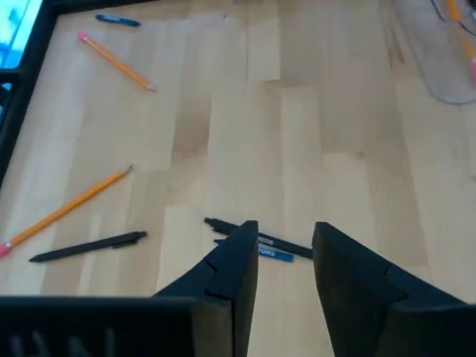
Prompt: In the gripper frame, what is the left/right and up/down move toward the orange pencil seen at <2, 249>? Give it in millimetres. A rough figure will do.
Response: Aligning the claw with the orange pencil seen at <2, 249> in the gripper frame takes 324 millimetres left and 156 millimetres down.

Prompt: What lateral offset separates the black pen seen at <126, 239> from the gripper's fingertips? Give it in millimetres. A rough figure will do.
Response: Compared with the fingertips, the black pen seen at <126, 239> sits off to the side by 161 millimetres left.

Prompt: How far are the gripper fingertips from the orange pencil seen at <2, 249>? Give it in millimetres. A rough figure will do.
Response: The gap from the gripper tips to the orange pencil seen at <2, 249> is around 432 millimetres.

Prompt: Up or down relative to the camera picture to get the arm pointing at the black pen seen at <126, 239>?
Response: In the wrist camera image, pointing straight at the black pen seen at <126, 239> requires the gripper to move down.

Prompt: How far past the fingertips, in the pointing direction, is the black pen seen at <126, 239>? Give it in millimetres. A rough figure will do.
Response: For the fingertips to be even with the black pen seen at <126, 239>, the arm must advance 225 millimetres.

